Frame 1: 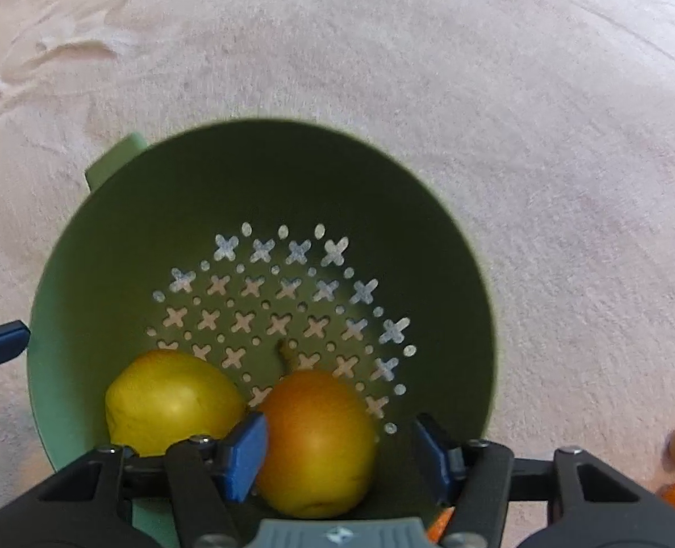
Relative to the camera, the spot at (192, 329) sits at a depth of 22.9 cm.
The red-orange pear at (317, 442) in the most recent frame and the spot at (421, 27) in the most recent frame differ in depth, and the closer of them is the red-orange pear at (317, 442) in the most recent frame.
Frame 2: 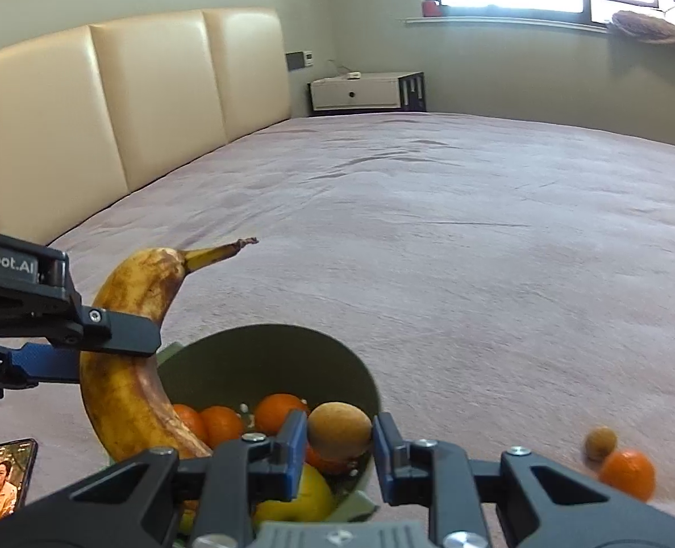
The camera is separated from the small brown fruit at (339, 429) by 12.7 cm.
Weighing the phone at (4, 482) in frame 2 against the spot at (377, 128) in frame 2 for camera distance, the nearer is the phone at (4, 482) in frame 2.
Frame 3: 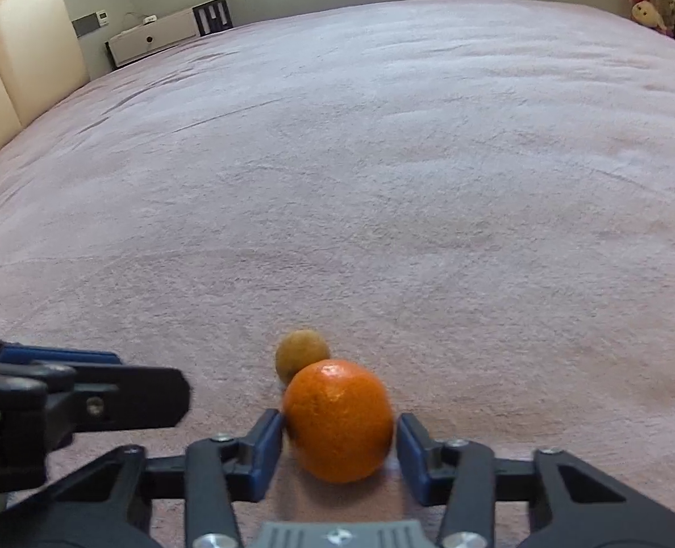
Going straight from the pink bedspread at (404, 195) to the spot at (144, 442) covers 22.1 cm.
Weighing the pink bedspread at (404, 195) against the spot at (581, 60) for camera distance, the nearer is the pink bedspread at (404, 195).
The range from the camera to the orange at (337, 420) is 12.4 cm.
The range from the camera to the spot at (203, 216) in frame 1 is 21.8 cm.
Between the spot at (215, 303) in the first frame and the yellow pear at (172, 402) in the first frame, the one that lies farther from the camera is the spot at (215, 303) in the first frame.
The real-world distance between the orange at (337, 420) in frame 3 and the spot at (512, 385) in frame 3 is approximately 8.6 cm.
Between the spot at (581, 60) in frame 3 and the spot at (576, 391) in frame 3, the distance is 57.1 cm.
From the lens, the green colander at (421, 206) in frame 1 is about 16.6 cm away.
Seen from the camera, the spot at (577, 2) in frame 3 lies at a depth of 153.9 cm.
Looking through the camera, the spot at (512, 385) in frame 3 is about 16.6 cm away.
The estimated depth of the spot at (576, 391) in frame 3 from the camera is 15.6 cm.
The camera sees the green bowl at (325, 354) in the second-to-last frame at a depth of 32.0 cm.
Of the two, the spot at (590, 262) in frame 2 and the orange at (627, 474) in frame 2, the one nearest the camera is the orange at (627, 474) in frame 2.
